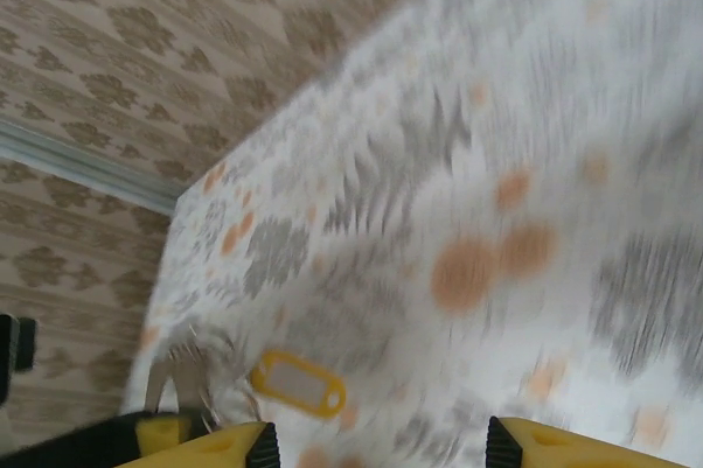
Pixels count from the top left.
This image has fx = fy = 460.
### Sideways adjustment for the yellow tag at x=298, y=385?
Best guess: 6 centimeters to the left.

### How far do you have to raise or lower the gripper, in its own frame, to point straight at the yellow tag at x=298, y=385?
The gripper should go 16 centimeters down.

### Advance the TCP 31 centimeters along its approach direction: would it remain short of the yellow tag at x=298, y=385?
No

